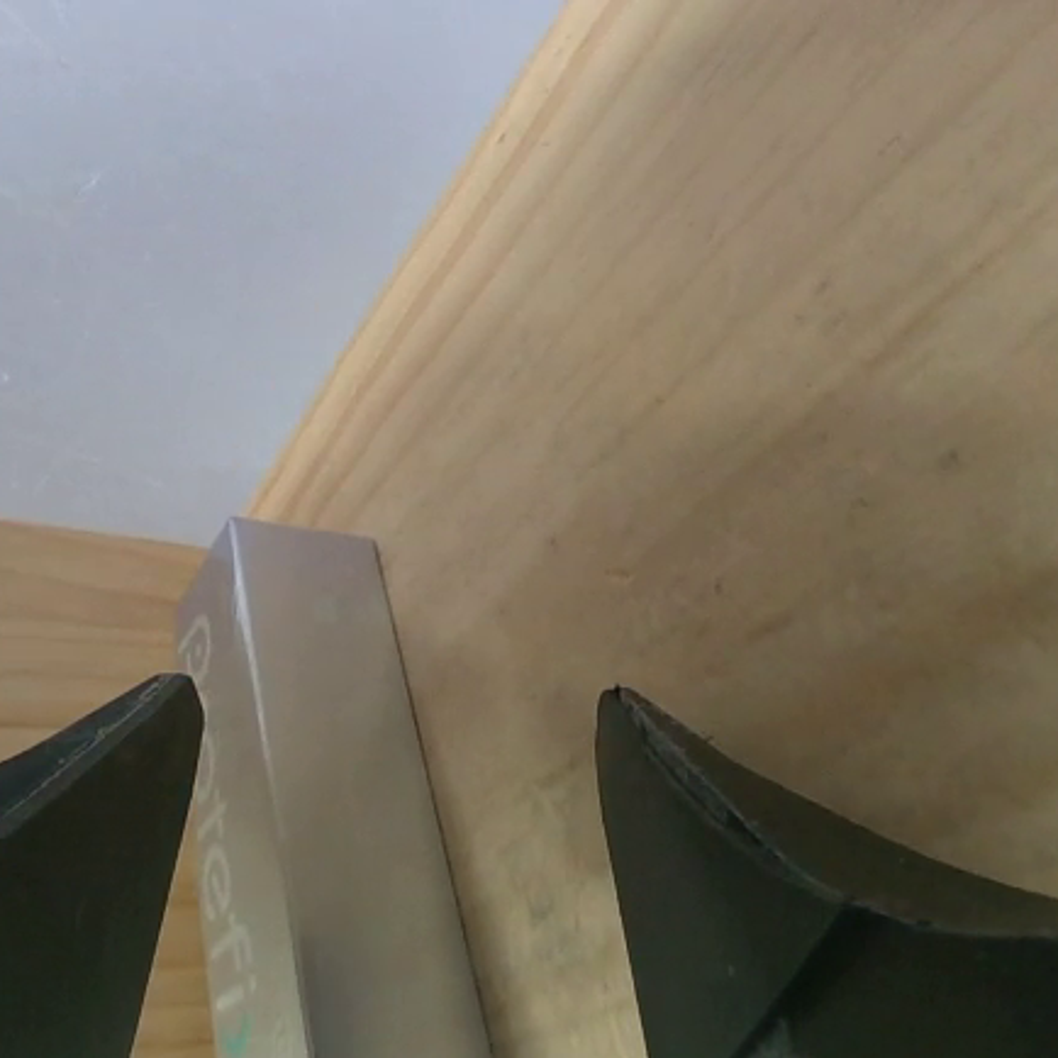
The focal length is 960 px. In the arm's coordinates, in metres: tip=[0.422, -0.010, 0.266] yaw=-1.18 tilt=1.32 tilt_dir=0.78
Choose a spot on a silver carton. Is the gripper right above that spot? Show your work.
Silver carton: at (347, 854)
Where the gripper would land: (578, 722)
Gap right in the picture ≈ -0.045 m
Gap up in the picture ≈ -0.023 m
Picture right, in the arm's axes = (cos(yaw), sin(yaw)) = (cos(-1.18), sin(-1.18)) = (0.381, -0.925)
Picture up, in the arm's axes = (-sin(yaw), cos(yaw)) = (0.925, 0.381)
Move = gap right × picture right + gap up × picture up = -0.045 × (0.381, -0.925) + (-0.023) × (0.925, 0.381) = (-0.038, 0.033) m
New position = tip + move = (0.422, -0.010) + (-0.038, 0.033) = (0.384, 0.023) m
Distance to move = √((-0.038)² + 0.033²) = 0.050 m
Lined up (within 0.02 m)? 0.050 ≥ 0.02, so no
